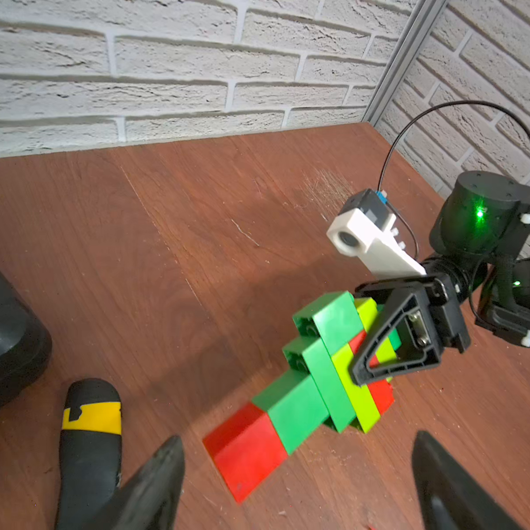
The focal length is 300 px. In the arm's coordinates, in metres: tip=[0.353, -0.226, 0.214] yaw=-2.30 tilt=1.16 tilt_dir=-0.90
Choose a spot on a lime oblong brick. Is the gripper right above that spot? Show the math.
Lime oblong brick: at (359, 394)
Going straight down, the gripper lands at: (239, 476)
Offset right in the image ≈ 0.081 m
Offset up in the image ≈ 0.049 m
Image right, in the arm's axes = (cos(yaw), sin(yaw)) = (cos(-2.30), sin(-2.30)) = (-0.666, -0.746)
Image up, in the arm's axes = (-sin(yaw), cos(yaw)) = (0.746, -0.666)
Move = offset right · image right + offset up · image up = 0.081 · (-0.666, -0.746) + 0.049 · (0.746, -0.666) = (-0.017, -0.093) m
New position = tip + move = (0.353, -0.226) + (-0.017, -0.093) = (0.336, -0.319) m
Distance to move = √((-0.017)² + (-0.093)²) = 0.095 m
Lined up (within 0.02 m)? 0.095 ≥ 0.02, so no
